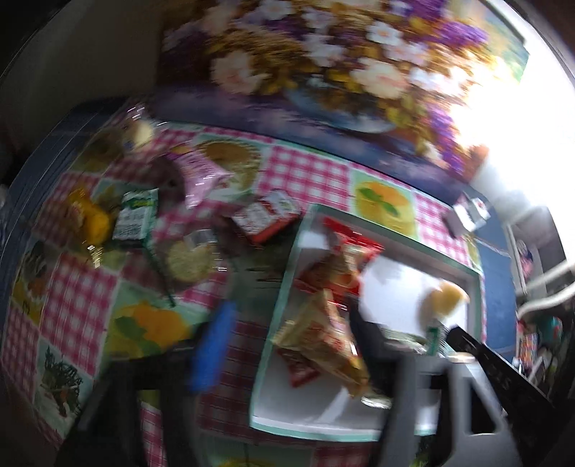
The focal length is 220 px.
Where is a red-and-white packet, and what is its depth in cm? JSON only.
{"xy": [266, 215], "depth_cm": 22.6}
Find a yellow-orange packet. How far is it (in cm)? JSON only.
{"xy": [323, 341], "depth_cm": 16.5}
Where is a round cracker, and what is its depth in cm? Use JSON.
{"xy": [190, 259], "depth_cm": 19.7}
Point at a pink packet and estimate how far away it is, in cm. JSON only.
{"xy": [201, 172], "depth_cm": 22.7}
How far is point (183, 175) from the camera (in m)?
0.219
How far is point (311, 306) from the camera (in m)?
0.191
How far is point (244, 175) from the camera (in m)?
0.276
